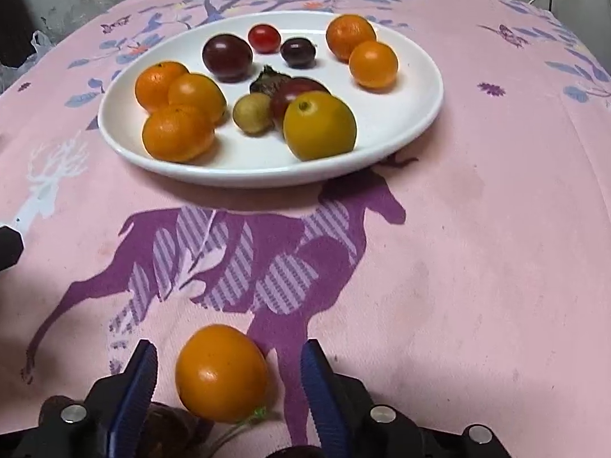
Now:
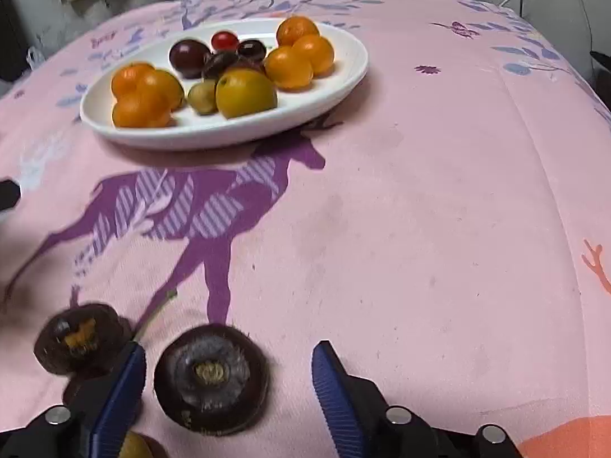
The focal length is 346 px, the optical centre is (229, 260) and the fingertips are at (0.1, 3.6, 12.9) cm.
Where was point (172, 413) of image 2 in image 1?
out of view
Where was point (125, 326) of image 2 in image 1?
[187, 425]
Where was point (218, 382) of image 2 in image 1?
out of view
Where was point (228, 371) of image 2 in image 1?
out of view
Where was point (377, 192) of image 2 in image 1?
[464, 260]
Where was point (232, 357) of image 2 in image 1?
out of view
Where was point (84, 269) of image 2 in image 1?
[123, 341]
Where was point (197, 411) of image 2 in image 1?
out of view
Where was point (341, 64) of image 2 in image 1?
[403, 77]
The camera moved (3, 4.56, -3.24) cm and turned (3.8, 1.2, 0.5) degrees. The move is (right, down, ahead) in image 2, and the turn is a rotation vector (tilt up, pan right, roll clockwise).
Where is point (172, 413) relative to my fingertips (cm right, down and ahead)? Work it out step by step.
Match in image 1: out of view, so can't triangulate
Depth ≈ 11.6 cm
Right of the camera ≈ -2.1 cm
Down from the camera ≈ 5.5 cm
Offset = (right, down, depth) − fingertips = (-2.1, 5.5, 11.6) − (0.1, 3.6, 12.9) = (-2.2, 1.9, -1.3) cm
Between the fingers? maybe
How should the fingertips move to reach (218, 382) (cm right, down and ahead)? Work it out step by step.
Match in image 1: out of view, so can't triangulate
Depth ≈ 11.6 cm
Right of the camera ≈ -0.4 cm
Down from the camera ≈ 4.3 cm
Offset = (right, down, depth) − fingertips = (-0.4, 4.3, 11.6) − (0.1, 3.6, 12.9) = (-0.5, 0.7, -1.3) cm
Between the fingers? yes
